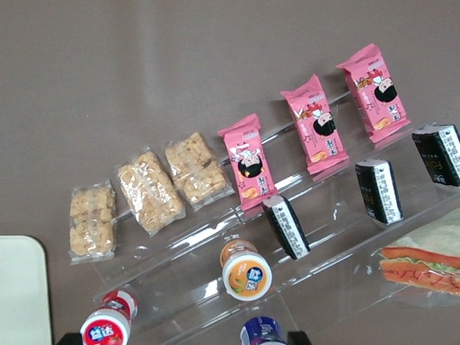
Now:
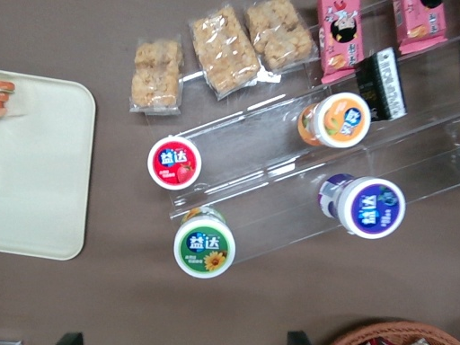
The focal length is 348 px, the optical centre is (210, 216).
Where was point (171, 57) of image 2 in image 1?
[102, 206]
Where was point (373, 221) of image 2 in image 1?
out of view
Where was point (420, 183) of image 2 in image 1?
[356, 272]
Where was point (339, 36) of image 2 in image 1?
[247, 172]
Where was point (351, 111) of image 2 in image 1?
[252, 270]
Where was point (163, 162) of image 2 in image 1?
[93, 337]
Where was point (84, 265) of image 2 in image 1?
out of view
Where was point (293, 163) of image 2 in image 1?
hidden
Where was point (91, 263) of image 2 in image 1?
out of view
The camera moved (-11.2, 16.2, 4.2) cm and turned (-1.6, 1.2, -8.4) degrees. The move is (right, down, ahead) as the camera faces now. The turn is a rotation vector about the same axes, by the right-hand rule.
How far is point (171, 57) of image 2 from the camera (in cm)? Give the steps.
Match in image 1: (102, 206)
Lens distortion: small
Corrected for the turn = (102, 206) rotated by (1.6, -1.2, 8.4) degrees = (97, 180)
Disparity in y = 180 − 57 = 123 px
Pixels from centre = 180 − 216 = -36 px
Depth = (focal length × move down − pixels from centre × move ahead) ÷ disparity = (348 × 16.2 − (-36) × 4.2) ÷ 123 = (5637.6 − (-151.2)) ÷ 123 = 5788.8 ÷ 123 = 47.1 cm
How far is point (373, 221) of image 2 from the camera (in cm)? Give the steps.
Match in image 1: out of view, so can't triangulate
Depth ≈ 30.7 cm
